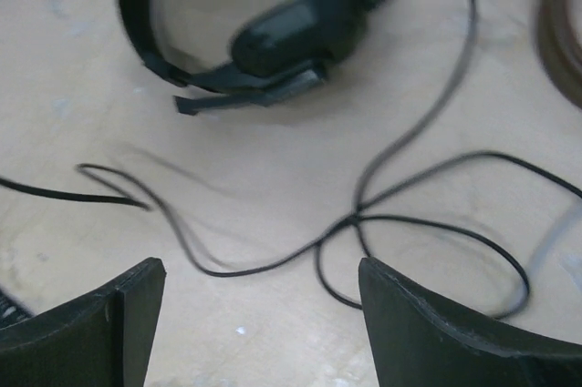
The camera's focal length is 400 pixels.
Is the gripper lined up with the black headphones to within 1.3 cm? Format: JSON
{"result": false}

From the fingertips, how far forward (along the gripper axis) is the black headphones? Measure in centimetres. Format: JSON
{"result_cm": 14.7}

